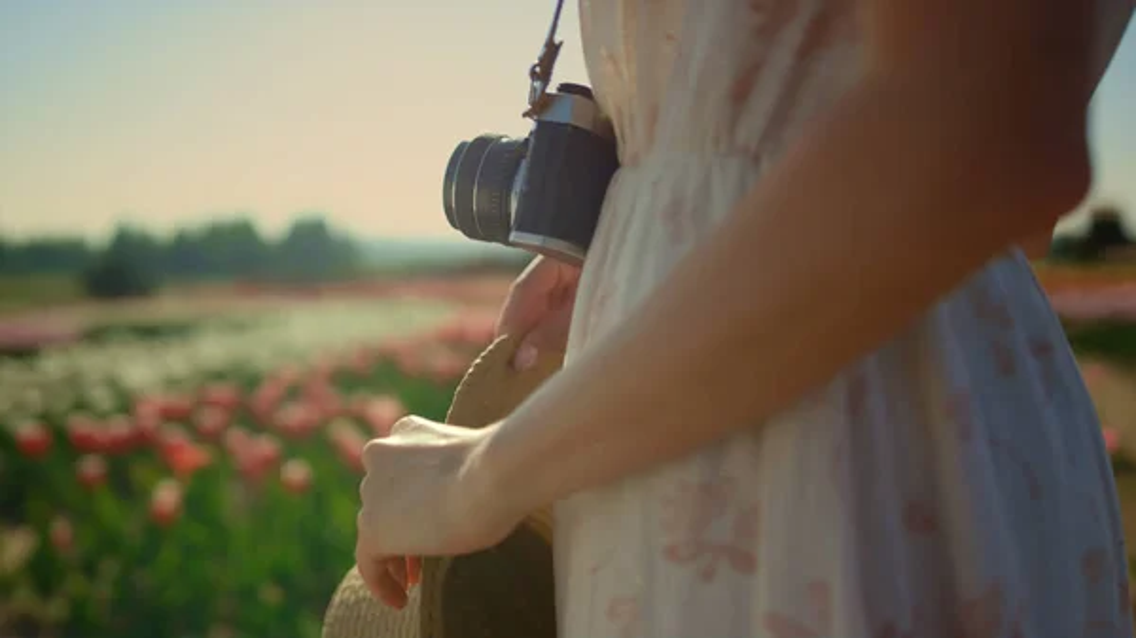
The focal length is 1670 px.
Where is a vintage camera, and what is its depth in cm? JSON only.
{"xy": [536, 180], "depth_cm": 90.3}
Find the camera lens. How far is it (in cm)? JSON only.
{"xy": [483, 186], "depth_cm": 96.6}
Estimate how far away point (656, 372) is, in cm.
70.9
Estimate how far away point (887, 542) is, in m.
0.734
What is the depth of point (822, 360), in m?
0.705
